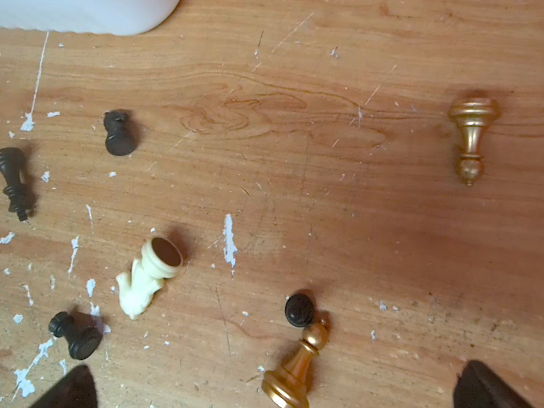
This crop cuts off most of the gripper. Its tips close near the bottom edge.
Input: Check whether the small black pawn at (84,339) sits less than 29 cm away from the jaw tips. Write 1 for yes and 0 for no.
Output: 1
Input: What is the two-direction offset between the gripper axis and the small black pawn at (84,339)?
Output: left by 11.1 cm; down by 8.7 cm
